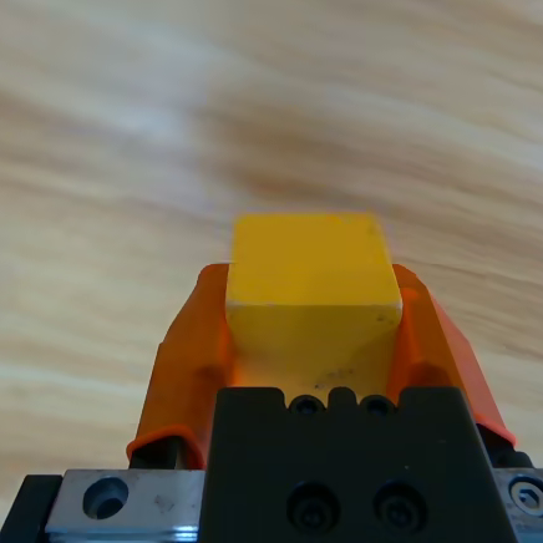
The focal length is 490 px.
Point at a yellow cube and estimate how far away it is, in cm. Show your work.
Location: (311, 295)
Opposite edges: (227, 307), (402, 307)
Apparent size = 402 − 227 = 175 px
Real size ≈ 4.3 cm
Depth = focal length × real size / apparent size = 490 × 4.3 / 175 = 12.0 cm
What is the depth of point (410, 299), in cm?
12.7
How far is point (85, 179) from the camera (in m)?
0.188
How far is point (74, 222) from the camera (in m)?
0.195
